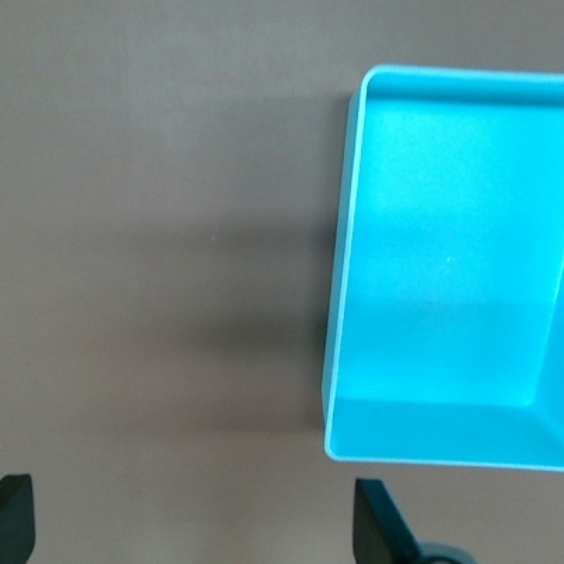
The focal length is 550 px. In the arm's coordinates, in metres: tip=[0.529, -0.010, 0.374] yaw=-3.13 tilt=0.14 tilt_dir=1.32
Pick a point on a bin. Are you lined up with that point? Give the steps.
Bin: pixel (344, 236)
Spot straight below the gripper: (233, 257)
Error right in the picture ≈ 0.091 m
Error up in the picture ≈ 0.033 m
Picture right, in the arm's axes = (cos(yaw), sin(yaw)) = (cos(-3.13), sin(-3.13)) = (-1.000, -0.012)
Picture up, in the arm's axes = (-sin(yaw), cos(yaw)) = (0.012, -1.000)
Move = error right × picture right + error up × picture up = 0.091 × (-1.000, -0.012) + 0.033 × (0.012, -1.000) = (-0.091, -0.034) m
Goal = tip + move = (0.529, -0.010) + (-0.091, -0.034) = (0.438, -0.044) m
Length of the move = √((-0.091)² + (-0.034)²) = 0.097 m
Lined up (within 0.02 m)? 0.097 ≥ 0.02, so no
